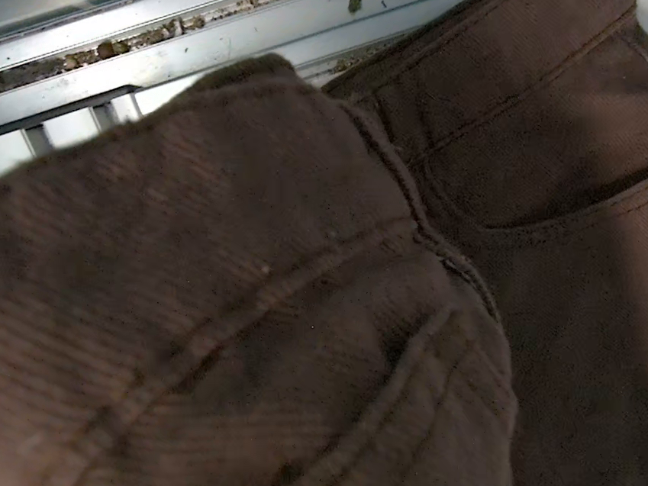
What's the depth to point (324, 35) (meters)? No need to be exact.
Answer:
0.25 m
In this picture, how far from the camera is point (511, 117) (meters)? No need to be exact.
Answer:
0.21 m
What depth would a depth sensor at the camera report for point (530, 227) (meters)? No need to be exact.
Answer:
0.22 m
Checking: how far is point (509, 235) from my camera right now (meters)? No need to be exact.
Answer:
0.22 m
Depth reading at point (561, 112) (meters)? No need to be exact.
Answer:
0.21 m
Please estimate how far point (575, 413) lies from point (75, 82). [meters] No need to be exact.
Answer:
0.28 m
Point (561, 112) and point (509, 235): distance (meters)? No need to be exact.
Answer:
0.06 m
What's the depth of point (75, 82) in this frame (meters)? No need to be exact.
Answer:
0.27 m
